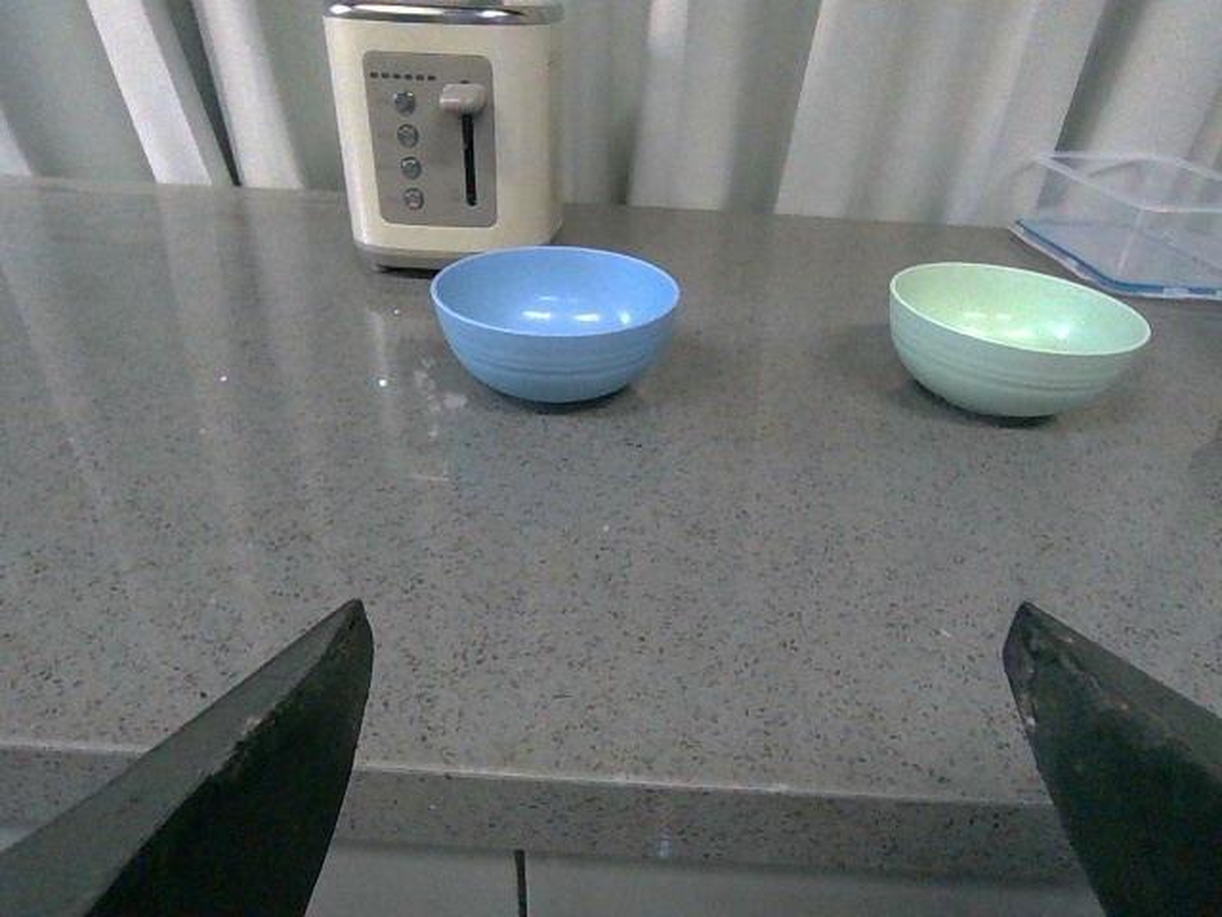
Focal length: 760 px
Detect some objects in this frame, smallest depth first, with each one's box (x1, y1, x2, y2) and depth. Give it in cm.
1. light green bowl: [890, 264, 1149, 416]; 37.5 cm
2. blue bowl: [432, 246, 680, 403]; 47.2 cm
3. cream toaster: [325, 0, 563, 269]; 50.1 cm
4. clear plastic container: [1014, 153, 1222, 300]; 59.5 cm

